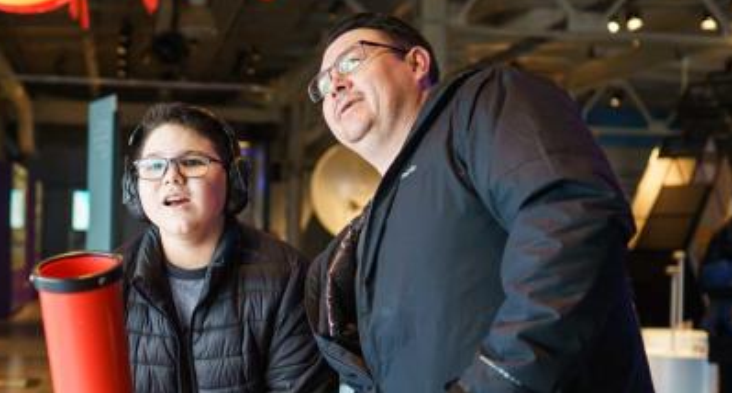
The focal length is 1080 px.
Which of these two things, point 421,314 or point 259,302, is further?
point 259,302

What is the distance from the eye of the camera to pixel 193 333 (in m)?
1.87

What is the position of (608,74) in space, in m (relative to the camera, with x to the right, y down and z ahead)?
(3.72, -1.88, 17.26)

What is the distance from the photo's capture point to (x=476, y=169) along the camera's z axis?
1.38 m

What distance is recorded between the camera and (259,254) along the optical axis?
1.94 metres

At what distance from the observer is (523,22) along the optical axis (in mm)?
16104

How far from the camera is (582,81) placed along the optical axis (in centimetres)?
1814

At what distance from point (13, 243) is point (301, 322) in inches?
624

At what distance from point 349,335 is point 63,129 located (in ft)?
81.4

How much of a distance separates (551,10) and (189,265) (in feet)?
46.3

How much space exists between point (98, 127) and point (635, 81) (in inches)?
617

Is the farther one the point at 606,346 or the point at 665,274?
the point at 665,274

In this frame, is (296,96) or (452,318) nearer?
(452,318)

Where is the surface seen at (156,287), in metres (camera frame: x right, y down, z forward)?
(-0.37, 0.16, 1.88)

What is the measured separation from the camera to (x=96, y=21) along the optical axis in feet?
52.2

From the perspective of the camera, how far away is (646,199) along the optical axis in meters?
14.5

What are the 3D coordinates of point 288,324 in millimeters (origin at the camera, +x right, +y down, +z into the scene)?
(-136, 224, 1885)

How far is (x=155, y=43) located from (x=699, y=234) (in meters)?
7.13

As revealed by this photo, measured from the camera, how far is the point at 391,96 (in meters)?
1.62

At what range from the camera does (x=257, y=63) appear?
17463mm

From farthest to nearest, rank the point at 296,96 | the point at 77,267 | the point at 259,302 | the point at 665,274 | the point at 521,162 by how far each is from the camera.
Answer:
the point at 296,96 > the point at 665,274 > the point at 259,302 > the point at 521,162 > the point at 77,267

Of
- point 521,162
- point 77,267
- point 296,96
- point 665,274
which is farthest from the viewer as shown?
point 296,96

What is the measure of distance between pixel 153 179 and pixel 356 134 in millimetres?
414
